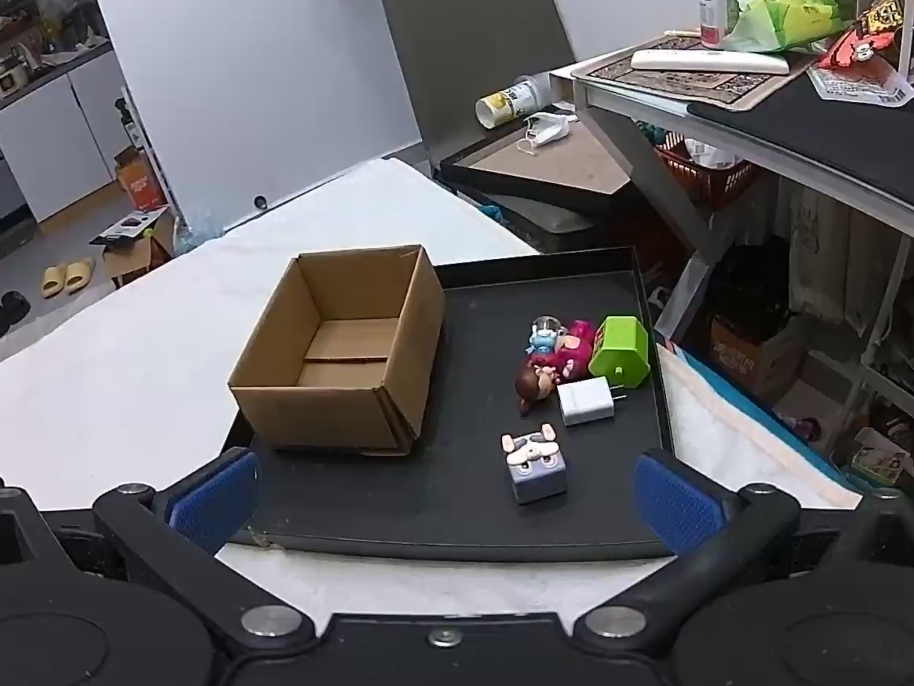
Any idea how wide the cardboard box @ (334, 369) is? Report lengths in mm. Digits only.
176
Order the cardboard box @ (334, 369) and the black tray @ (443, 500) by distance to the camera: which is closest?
black tray
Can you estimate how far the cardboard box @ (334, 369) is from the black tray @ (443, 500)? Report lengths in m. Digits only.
0.201
